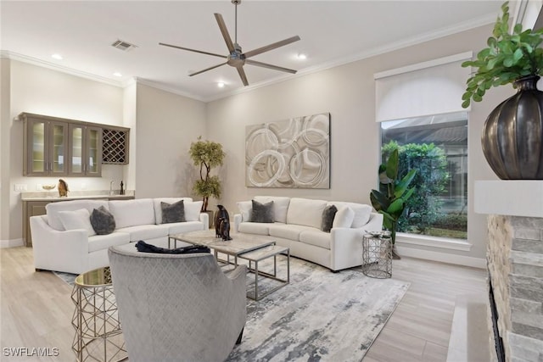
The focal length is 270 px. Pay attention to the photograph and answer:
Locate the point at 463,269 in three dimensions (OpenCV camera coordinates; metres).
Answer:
(2.66, 1.22, 3.72)

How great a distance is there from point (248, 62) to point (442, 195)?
3459mm

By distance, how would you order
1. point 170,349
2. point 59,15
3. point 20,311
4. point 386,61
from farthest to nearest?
1. point 386,61
2. point 59,15
3. point 20,311
4. point 170,349

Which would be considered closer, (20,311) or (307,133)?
(20,311)

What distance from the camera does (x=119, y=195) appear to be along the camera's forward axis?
5.95m

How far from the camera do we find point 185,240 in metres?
3.44

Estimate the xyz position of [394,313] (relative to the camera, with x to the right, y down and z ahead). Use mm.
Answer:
(1158, 1241, 2527)

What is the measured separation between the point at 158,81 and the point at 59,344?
5563 millimetres

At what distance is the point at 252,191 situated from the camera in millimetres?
6375

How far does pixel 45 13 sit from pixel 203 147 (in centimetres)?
348

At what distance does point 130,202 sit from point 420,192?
4.84 m

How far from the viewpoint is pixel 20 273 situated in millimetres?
3518

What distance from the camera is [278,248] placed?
3279 millimetres

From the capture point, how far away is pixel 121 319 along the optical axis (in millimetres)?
1566

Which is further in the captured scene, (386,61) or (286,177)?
(286,177)

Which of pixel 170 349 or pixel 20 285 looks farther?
pixel 20 285

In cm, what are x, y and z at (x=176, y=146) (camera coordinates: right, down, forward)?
(-237, -87, 677)

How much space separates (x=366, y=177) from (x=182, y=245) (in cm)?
334

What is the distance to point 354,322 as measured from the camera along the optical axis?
7.73 feet

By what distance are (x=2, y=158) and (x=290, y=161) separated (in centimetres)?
522

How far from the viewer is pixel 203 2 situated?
11.1 feet

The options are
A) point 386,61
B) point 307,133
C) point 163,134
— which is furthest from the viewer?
point 163,134

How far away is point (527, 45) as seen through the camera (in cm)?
102
